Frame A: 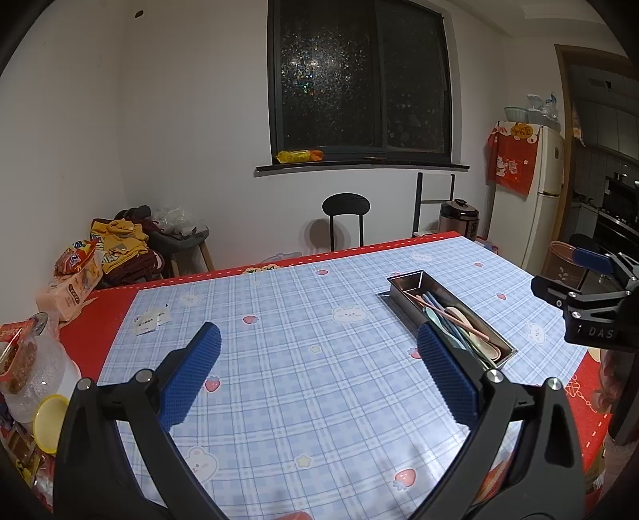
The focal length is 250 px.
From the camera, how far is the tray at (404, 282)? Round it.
20 in
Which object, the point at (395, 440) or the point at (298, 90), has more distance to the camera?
the point at (298, 90)
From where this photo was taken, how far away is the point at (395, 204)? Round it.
62 in
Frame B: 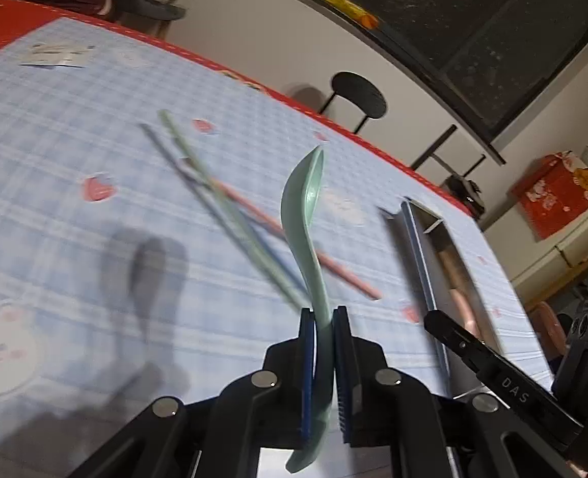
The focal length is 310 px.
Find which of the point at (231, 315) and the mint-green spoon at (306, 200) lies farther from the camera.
the point at (231, 315)
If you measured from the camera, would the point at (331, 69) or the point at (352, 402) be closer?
the point at (352, 402)
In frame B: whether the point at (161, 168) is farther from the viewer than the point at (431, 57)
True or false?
false
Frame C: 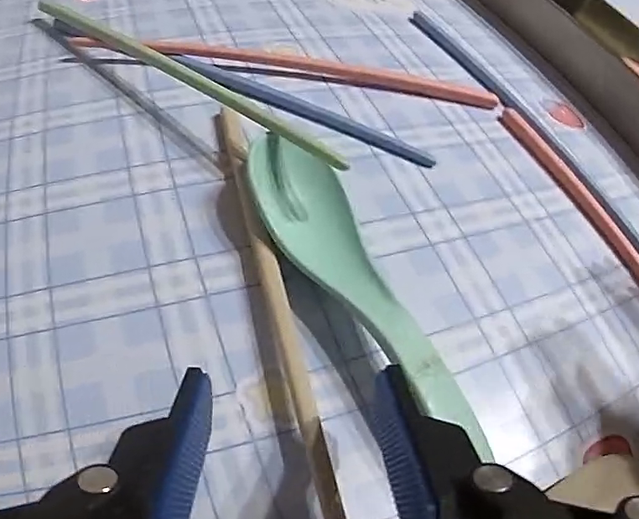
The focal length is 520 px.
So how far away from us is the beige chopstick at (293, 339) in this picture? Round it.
6 in
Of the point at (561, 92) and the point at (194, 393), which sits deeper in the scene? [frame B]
the point at (561, 92)
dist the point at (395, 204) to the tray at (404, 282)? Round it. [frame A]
46 in
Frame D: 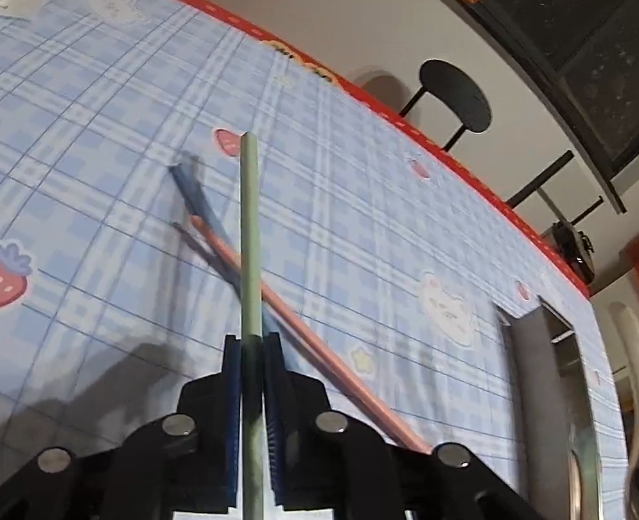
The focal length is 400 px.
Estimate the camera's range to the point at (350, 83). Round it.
17 in
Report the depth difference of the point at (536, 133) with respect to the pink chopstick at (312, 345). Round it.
41 in
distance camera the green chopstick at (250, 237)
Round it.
5 in
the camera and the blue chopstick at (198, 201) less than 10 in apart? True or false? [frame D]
true
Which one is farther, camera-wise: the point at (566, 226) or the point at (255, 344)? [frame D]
the point at (566, 226)
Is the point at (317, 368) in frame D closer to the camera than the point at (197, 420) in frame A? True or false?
true
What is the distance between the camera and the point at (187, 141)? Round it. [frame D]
8 in
